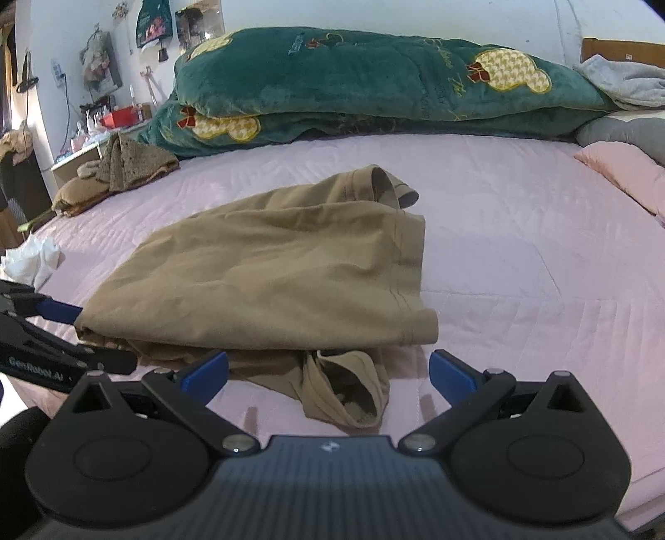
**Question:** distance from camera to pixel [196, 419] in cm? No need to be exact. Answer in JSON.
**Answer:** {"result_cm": 6}

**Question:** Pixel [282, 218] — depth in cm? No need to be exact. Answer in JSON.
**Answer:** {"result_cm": 24}

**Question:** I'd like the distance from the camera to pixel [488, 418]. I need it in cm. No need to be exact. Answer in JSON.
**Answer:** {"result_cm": 7}

